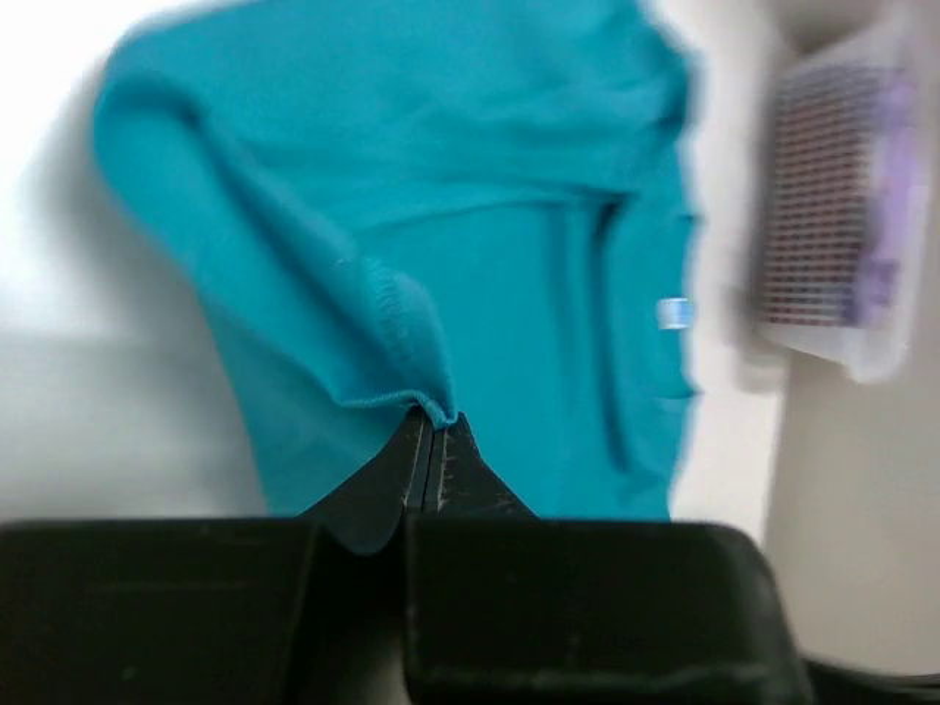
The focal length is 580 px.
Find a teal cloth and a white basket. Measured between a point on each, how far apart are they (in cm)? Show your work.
Teal cloth: at (416, 201), depth ~ 28.4 cm
White basket: at (854, 135), depth ~ 51.7 cm
Difference in the image plane ~ 40.0 cm
Depth difference = 51.7 - 28.4 = 23.3 cm
Straight-line distance = sqrt(difference in the image plane**2 + depth difference**2) = sqrt(40.0**2 + 23.3**2) = 46.3 cm
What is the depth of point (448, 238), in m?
0.308
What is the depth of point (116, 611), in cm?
3.1
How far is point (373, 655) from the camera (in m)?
0.062
